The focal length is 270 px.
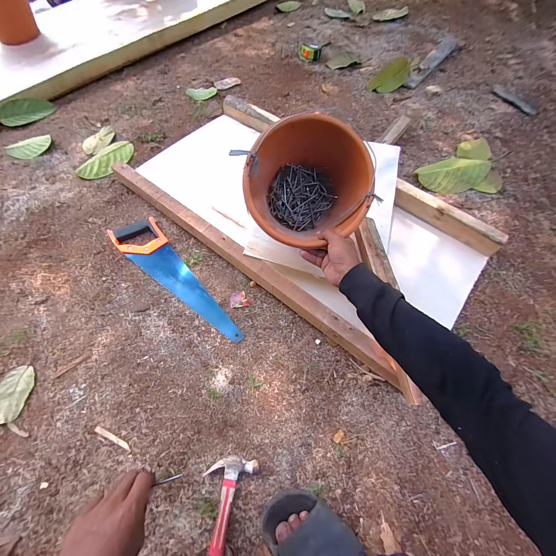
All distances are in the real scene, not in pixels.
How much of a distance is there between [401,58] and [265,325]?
1277 millimetres

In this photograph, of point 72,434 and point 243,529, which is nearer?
point 243,529

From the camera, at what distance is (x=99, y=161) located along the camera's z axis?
84.6cm

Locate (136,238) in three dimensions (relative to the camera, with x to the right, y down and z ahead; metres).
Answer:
(-0.390, -0.107, 0.752)

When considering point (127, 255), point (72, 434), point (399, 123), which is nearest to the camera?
point (72, 434)

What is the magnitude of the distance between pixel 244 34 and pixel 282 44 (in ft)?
0.610

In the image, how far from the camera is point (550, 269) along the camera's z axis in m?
0.735

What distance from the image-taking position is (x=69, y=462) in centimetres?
51.7

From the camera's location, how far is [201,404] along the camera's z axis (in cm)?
56.7

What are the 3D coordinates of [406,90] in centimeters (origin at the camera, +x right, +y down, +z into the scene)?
(51.3, -75.2, 109.4)

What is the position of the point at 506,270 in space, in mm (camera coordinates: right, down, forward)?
(610, -20, 731)

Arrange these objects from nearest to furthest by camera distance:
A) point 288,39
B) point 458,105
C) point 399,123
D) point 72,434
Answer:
point 72,434
point 399,123
point 458,105
point 288,39

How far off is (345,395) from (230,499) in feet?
0.941

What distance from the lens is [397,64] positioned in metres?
1.143

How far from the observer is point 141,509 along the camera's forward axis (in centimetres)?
34.8

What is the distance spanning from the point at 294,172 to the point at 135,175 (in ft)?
1.522

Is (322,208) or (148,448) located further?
(322,208)

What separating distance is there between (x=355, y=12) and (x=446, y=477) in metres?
1.957

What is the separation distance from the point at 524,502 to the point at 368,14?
193.6 cm

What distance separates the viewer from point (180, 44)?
124.7cm

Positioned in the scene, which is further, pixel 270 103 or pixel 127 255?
pixel 270 103

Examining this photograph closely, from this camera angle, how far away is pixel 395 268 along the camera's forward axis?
736mm

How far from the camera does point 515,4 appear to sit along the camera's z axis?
4.587ft
